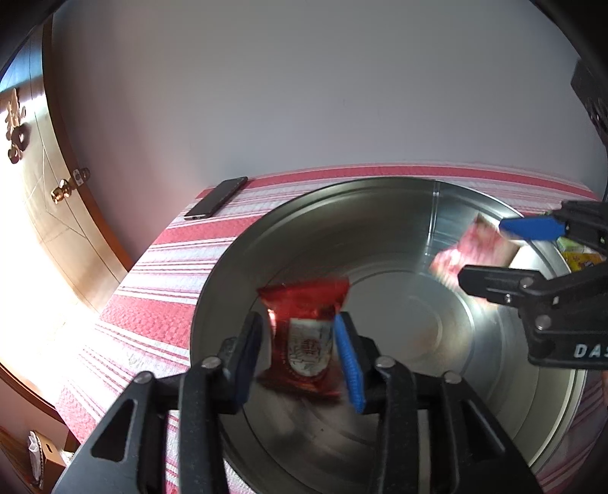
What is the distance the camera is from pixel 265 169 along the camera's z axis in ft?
1.63

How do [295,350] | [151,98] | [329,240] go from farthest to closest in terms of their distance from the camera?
[151,98]
[329,240]
[295,350]

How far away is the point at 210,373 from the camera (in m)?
0.07

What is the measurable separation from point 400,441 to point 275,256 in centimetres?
18.3

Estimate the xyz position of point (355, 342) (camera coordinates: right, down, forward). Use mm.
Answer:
(23, 32, 86)

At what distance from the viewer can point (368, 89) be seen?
34.1 cm

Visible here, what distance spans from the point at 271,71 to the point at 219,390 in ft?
1.64

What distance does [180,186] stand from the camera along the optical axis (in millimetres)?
554

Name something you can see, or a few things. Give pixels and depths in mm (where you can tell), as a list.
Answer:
- glossy red foil packet (304, 334): 106 mm
- pouch (471, 254): 117 mm
- flat dark phone (216, 198): 438 mm
- round galvanised-metal tub (399, 236): 226 mm
- wooden door (57, 212)
- woven cloth (151, 288): 273 mm

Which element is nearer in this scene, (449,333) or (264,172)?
(449,333)

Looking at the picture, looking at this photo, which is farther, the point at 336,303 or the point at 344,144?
the point at 344,144

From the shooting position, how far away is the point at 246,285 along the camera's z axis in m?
0.18

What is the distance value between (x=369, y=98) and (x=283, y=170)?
24.5 centimetres

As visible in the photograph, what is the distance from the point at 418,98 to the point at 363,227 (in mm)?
344

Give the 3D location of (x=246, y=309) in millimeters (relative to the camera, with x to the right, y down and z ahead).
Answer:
(-41, 39, 180)

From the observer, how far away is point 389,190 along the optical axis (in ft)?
0.72

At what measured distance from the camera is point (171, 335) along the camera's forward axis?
0.20 meters

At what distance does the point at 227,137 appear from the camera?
17.84 inches
